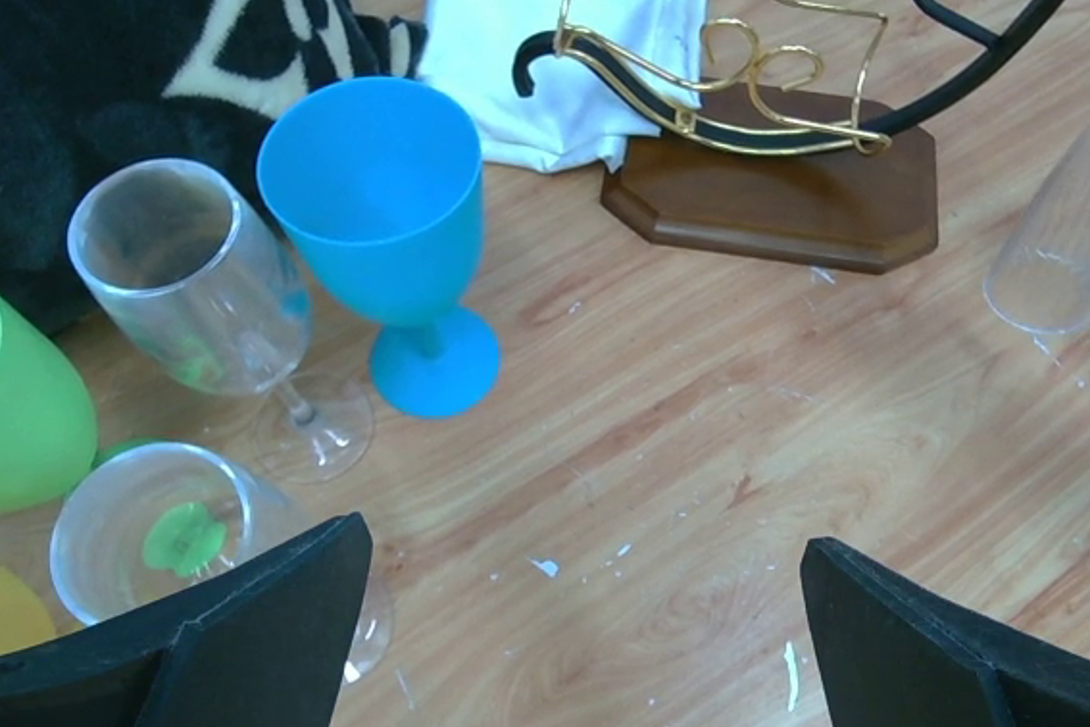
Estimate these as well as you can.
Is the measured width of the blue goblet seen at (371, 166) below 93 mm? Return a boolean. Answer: True
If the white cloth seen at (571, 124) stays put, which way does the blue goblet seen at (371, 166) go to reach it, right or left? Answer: Right
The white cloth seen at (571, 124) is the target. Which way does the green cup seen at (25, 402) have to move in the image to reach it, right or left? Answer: Right
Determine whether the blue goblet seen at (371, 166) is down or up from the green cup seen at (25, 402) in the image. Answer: Up
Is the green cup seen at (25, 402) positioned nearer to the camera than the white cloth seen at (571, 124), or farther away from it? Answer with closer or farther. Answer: Closer
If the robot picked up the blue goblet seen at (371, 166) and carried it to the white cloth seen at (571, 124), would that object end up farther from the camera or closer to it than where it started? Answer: Farther
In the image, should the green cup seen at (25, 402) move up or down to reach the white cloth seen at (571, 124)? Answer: Up
